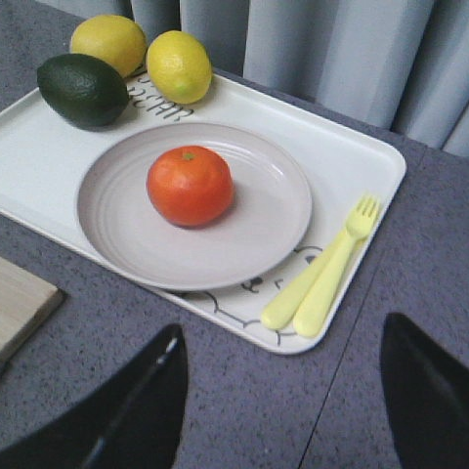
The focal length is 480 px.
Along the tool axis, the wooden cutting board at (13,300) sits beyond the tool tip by 8.2 inches.
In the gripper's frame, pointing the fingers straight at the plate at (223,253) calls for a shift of 2.0 inches left and 3.7 inches down.
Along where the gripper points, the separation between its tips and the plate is 10.7 inches.
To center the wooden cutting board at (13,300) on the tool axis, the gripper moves 7.6 inches left and 4.0 inches down.
